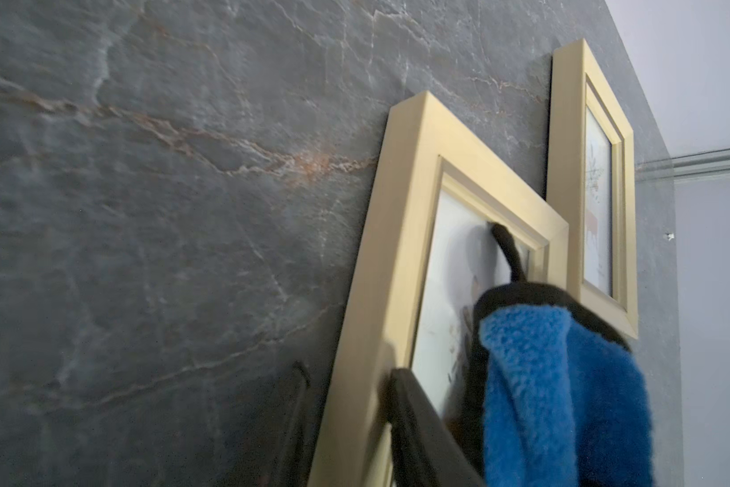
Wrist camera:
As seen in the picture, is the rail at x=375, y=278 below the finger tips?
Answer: no
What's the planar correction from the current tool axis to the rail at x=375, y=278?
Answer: right 1.4 cm; up 2.3 cm
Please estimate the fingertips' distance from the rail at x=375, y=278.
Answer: 3.5 cm
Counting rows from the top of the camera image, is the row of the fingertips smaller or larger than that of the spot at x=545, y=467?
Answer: smaller
